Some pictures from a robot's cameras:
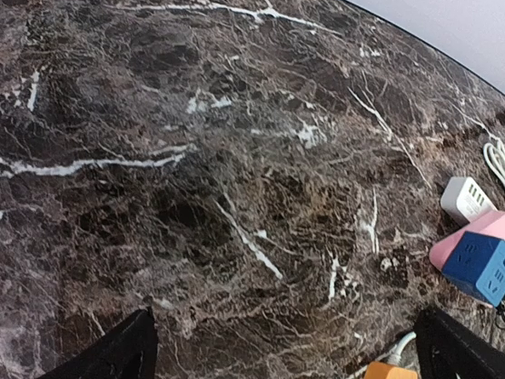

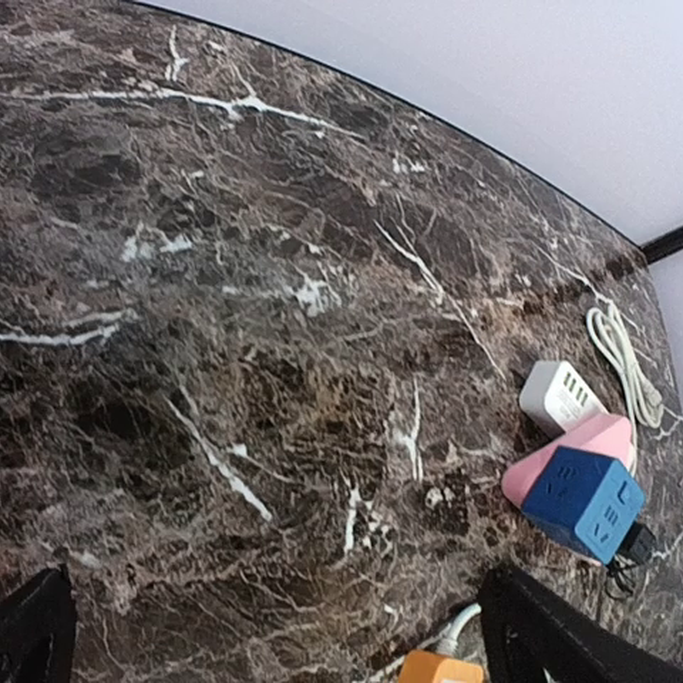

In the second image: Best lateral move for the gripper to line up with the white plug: right.
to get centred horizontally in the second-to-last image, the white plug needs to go left.
